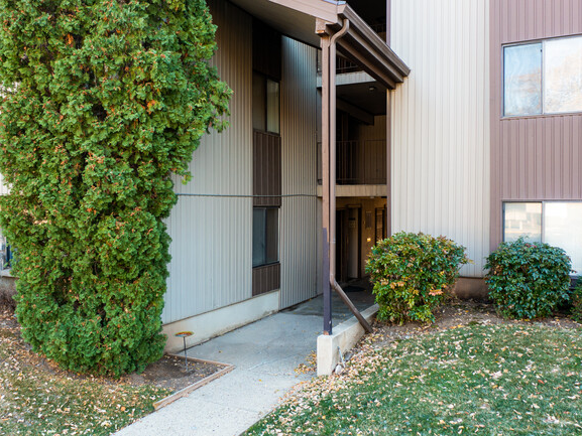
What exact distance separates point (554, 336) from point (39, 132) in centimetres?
716

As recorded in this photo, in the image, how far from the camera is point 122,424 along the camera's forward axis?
546cm

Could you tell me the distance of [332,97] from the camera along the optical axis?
697 centimetres

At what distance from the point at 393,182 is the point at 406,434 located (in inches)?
228

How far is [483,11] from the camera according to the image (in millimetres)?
9015

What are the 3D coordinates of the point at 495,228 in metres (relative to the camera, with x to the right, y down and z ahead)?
(3.62, 0.18, 8.82)

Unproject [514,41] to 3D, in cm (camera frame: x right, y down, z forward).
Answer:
(388, -306, 866)

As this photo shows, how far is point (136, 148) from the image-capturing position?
20.2ft

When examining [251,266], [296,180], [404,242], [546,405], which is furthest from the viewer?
[296,180]

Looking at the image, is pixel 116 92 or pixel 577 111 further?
pixel 577 111

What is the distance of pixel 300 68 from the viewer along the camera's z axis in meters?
12.6

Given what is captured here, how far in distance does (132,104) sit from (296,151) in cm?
669

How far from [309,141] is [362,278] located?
5.15 m

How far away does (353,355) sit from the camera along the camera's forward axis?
7.00 meters

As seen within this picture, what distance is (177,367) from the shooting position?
24.0 ft

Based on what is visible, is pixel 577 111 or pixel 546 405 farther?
pixel 577 111

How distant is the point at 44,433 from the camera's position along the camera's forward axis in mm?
5132

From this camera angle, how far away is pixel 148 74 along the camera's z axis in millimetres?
5998

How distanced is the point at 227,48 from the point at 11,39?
4.36 meters

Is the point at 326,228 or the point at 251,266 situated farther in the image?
the point at 251,266

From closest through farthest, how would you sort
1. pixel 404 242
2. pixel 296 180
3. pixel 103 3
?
pixel 103 3 < pixel 404 242 < pixel 296 180

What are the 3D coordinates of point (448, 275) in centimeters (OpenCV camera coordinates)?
(251, 92, 796)

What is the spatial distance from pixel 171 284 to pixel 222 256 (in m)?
1.58
